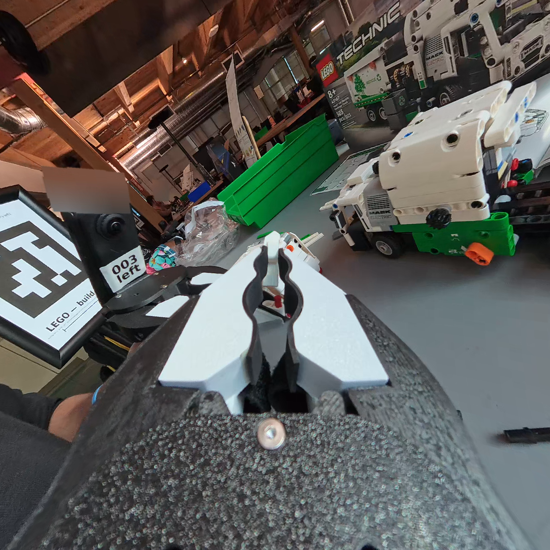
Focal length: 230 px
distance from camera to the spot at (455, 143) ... 0.128 metres
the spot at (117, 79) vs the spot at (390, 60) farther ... The spot at (117, 79)
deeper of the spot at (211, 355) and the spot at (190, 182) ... The spot at (190, 182)
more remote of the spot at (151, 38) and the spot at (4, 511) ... The spot at (151, 38)
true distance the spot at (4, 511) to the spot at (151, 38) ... 4.642 metres
